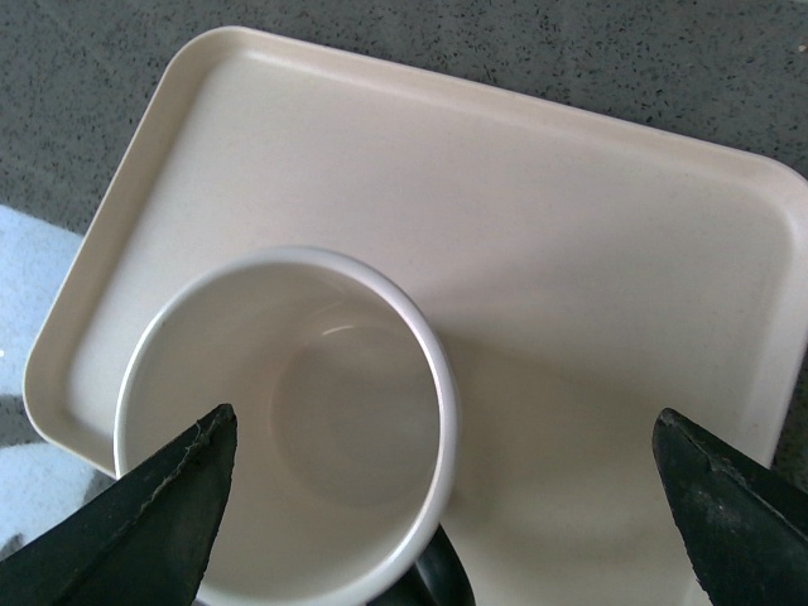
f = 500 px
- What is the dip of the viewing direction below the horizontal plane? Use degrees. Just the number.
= 74
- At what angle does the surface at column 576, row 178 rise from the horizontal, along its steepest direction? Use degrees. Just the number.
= 0
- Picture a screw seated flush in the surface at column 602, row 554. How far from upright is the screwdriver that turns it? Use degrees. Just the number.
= 1
